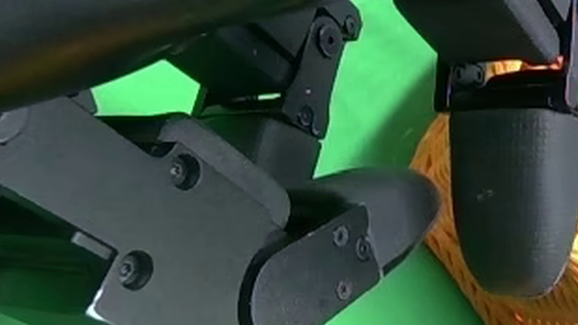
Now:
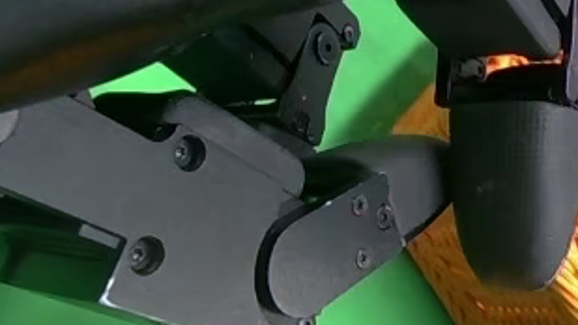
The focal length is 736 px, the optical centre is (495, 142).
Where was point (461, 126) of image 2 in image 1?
moved
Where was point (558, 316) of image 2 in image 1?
out of view
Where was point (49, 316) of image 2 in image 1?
out of view
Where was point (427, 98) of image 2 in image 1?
hidden
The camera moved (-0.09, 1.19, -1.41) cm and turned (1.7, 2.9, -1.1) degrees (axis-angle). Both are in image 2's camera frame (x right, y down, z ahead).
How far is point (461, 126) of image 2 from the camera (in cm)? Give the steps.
Same point in image 1: it moved, so can't triangulate
Depth by eye ≈ 14.9 cm
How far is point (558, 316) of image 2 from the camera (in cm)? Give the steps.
Same point in image 1: out of view, so can't triangulate
Depth by eye ≈ 28.6 cm
